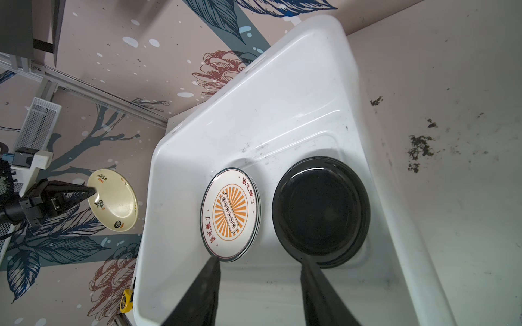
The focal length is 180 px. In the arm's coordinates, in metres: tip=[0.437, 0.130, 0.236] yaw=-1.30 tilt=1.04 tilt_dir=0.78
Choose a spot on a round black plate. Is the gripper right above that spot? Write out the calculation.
Round black plate: pixel (321, 201)
Spot straight below the gripper: (355, 249)
Error right in the picture ~ -0.040 m
Error up in the picture ~ 0.062 m
Picture right, in the arm's axes = (cos(yaw), sin(yaw)) = (cos(-1.30), sin(-1.30)) = (0.267, -0.964)
Picture up, in the arm's axes = (-sin(yaw), cos(yaw)) = (0.964, 0.267)
Move = error right * picture right + error up * picture up = -0.040 * (0.267, -0.964) + 0.062 * (0.964, 0.267) = (0.049, 0.055) m
Target = tip + move = (0.437, 0.130) + (0.049, 0.055) = (0.486, 0.185) m
Distance to move = sqrt(0.049**2 + 0.055**2) = 0.074 m
Lined up (within 0.02 m)? 0.074 >= 0.02, so no
